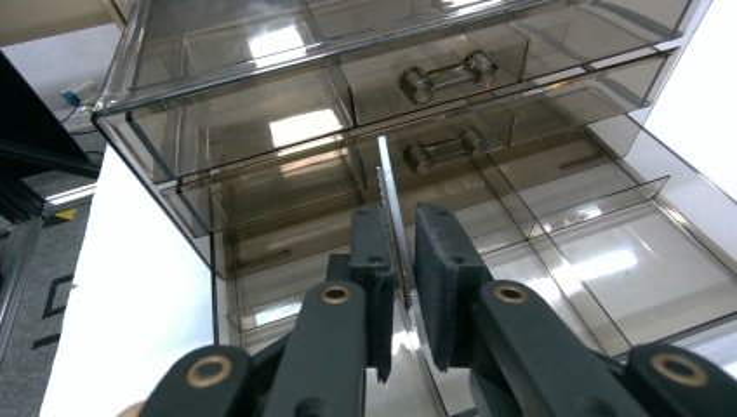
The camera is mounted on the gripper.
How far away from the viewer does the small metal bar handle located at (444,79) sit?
0.138 meters

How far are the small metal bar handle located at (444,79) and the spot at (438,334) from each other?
0.096 meters

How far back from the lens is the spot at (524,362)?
0.054 meters

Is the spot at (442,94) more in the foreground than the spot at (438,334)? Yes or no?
no

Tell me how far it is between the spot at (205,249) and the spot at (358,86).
0.101 meters

